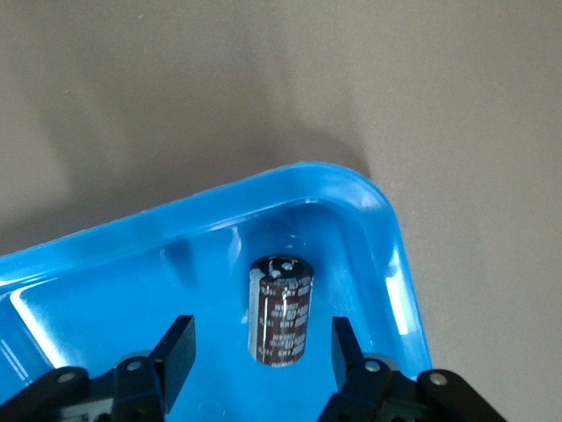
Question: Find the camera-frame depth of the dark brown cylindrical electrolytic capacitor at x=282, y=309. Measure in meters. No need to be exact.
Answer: 0.15 m

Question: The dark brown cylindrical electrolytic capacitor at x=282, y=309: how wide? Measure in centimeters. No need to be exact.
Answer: 3 cm

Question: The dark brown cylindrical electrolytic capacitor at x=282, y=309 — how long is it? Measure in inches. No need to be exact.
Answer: 2 in

